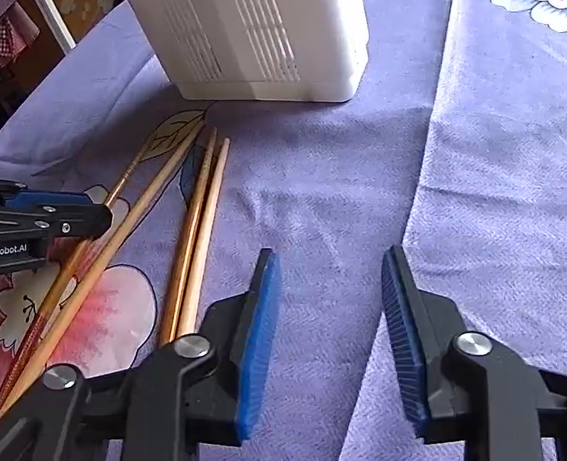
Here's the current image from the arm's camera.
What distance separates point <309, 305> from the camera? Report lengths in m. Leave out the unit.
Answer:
0.188
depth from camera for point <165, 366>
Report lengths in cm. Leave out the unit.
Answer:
7.8
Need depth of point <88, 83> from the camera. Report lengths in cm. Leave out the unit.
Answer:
37.9
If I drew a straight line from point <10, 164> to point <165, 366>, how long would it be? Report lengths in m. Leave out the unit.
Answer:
0.352
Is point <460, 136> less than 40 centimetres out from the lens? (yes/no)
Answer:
Yes.
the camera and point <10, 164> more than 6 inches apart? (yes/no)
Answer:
Yes.
